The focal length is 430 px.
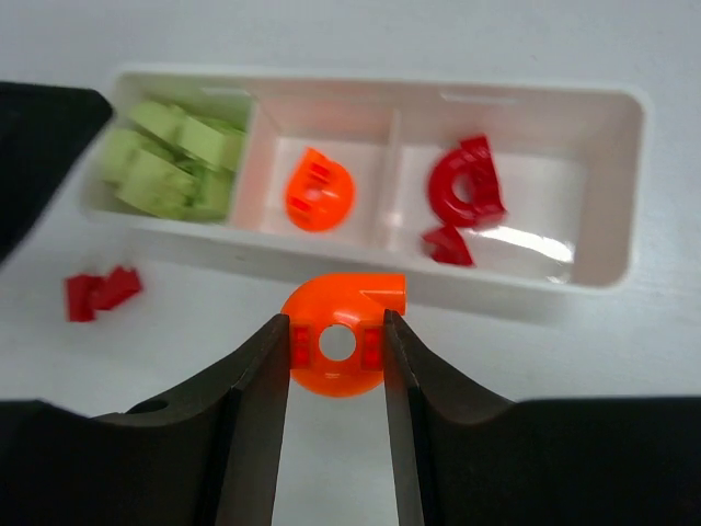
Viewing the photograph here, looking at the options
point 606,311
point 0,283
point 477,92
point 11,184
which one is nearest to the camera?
point 11,184

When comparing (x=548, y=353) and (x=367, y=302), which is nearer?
(x=367, y=302)

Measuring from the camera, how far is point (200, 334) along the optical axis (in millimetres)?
289

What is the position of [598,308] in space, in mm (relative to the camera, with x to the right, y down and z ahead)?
(136, 23, 237)

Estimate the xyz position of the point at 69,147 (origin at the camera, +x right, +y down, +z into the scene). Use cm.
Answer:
(-10.7, -4.5, 16.1)

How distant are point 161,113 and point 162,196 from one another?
0.178ft

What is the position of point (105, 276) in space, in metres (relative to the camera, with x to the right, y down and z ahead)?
(-0.180, 0.008, 0.313)

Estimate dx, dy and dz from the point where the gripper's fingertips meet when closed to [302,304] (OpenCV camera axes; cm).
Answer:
(-1.2, -0.6, 0.1)

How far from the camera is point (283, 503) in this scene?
0.856ft

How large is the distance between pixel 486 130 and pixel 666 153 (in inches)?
3.99

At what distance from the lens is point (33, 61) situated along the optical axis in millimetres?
359

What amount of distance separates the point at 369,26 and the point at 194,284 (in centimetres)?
21.3

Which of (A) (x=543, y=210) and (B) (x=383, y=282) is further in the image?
(A) (x=543, y=210)

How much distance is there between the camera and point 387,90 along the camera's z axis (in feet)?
0.737

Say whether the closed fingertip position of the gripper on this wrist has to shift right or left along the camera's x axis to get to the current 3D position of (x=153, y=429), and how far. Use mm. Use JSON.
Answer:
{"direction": "left", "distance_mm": 16}

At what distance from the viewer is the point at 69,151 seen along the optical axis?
0.162m

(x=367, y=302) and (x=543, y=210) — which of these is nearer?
(x=367, y=302)

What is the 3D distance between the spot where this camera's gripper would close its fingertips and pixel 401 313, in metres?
0.024

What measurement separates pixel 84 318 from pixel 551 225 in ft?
1.024

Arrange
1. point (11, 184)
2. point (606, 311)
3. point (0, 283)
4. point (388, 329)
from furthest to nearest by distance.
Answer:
point (0, 283) → point (606, 311) → point (11, 184) → point (388, 329)

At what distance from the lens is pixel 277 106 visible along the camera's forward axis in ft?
0.859

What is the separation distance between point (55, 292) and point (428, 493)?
34.8cm

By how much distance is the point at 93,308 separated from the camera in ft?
1.000

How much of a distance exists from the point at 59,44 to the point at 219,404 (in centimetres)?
41.4

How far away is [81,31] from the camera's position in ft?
1.157

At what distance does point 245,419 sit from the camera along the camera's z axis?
83 millimetres

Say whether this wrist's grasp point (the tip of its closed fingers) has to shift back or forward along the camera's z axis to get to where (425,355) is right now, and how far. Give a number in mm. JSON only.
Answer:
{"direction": "back", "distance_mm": 47}
